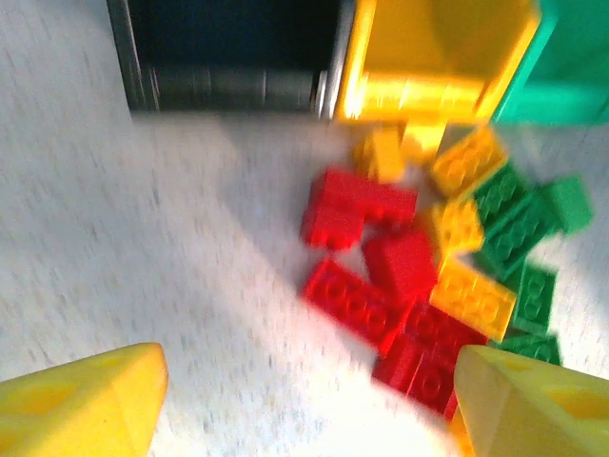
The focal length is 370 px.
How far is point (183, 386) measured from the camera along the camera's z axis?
0.710ft

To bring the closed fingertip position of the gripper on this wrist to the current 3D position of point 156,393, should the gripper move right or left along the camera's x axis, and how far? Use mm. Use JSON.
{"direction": "left", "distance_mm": 37}

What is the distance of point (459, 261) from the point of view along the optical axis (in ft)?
0.910

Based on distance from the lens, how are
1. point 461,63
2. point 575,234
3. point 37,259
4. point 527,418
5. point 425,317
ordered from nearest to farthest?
point 527,418
point 37,259
point 425,317
point 461,63
point 575,234

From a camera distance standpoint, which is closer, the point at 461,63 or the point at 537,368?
the point at 537,368

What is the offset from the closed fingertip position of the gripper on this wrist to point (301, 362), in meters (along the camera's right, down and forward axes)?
(-0.003, 0.052, 0.144)

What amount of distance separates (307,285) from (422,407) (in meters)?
0.110

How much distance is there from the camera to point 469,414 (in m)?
0.086

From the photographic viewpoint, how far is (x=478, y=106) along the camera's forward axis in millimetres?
257

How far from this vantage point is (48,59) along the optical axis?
221 millimetres

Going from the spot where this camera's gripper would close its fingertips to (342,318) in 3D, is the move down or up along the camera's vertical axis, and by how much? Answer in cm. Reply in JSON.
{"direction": "down", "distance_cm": 2.1}

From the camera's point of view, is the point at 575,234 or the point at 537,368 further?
the point at 575,234

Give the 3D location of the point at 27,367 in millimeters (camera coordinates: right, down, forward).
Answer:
(-149, 75, 197)

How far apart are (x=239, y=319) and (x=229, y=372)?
3.2 centimetres

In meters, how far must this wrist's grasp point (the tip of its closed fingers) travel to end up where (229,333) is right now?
0.146

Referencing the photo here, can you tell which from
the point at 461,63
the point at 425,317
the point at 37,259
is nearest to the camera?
the point at 37,259

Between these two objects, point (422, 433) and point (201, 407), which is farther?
point (422, 433)

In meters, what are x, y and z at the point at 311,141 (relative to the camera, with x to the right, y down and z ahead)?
(0.005, -0.061, 0.260)

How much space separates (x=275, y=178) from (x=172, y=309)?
0.105 metres

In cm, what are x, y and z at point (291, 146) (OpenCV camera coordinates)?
(-0.9, -5.6, 25.6)

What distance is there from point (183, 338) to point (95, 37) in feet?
0.638

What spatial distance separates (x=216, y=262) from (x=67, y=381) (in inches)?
6.37

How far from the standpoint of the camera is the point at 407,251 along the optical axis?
0.233m

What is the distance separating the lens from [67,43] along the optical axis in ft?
0.738

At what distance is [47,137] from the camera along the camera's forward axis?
21.5 cm

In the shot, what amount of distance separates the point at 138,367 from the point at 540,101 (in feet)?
1.016

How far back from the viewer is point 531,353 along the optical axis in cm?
26.2
